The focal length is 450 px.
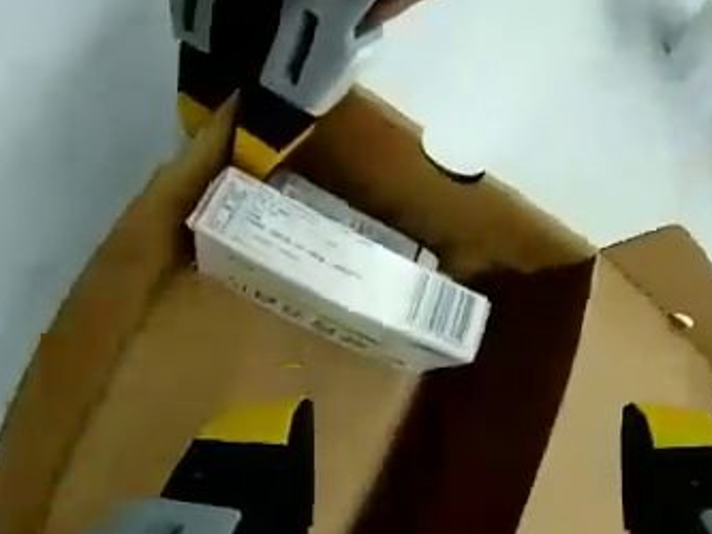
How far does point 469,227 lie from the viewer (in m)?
0.192

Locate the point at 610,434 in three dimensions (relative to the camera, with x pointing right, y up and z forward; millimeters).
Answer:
(101, -74, 157)

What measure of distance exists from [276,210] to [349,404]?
10.7cm

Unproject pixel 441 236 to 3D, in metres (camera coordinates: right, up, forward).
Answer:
(0.040, 0.014, 0.206)

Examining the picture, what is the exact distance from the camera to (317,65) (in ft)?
0.405

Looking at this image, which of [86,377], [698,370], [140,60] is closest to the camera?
[86,377]

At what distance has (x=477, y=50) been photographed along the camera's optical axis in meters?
0.317

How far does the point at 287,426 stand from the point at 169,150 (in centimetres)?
17.7

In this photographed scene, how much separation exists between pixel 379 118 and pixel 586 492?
16.9 cm

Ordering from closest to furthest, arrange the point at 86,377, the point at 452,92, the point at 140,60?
the point at 86,377 → the point at 140,60 → the point at 452,92

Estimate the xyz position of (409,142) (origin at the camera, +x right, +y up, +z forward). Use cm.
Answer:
(2.0, 4.7, 16.4)

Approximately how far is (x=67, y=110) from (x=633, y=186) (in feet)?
1.413

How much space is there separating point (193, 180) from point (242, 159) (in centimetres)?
2.5

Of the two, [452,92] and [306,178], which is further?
[452,92]

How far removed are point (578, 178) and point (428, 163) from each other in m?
0.204

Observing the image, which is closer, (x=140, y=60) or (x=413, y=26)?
(x=140, y=60)

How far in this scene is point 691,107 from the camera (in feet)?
1.401

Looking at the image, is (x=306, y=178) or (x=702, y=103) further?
(x=702, y=103)

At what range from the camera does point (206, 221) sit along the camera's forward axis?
154 millimetres

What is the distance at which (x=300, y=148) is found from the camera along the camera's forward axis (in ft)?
0.639

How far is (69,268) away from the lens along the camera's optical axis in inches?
7.58

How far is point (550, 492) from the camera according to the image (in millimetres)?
140

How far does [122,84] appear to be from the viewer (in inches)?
8.79
